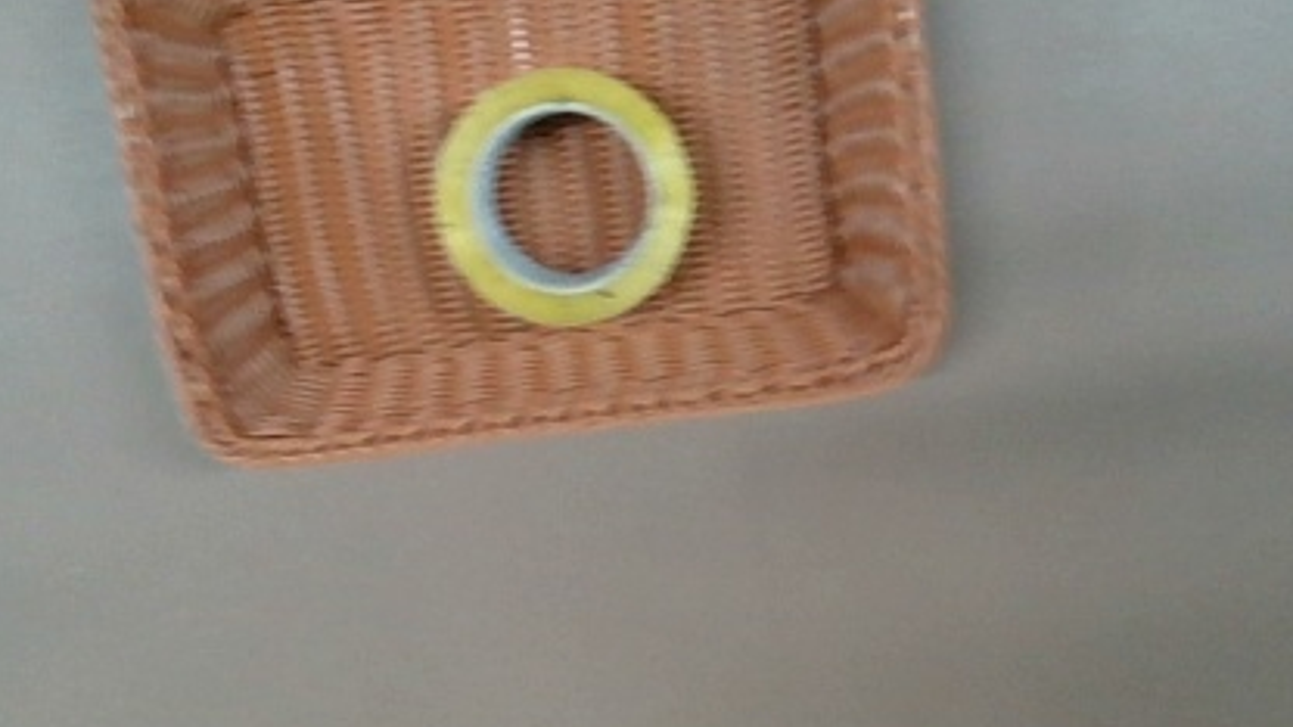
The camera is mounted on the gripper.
### What's the camera depth reading for the brown wicker basket? [millimeters] Number only.
564

### What gripper opening do I need for the tape? [millimeters] Number only.
114

### Checking: how far is the tape from my camera right now? [millimeters] Number only.
539

### If you measured straight from the tape at 554,299 to the brown wicker basket at 299,35 with a ruler, what would you get? [millimeters] Number only.
177

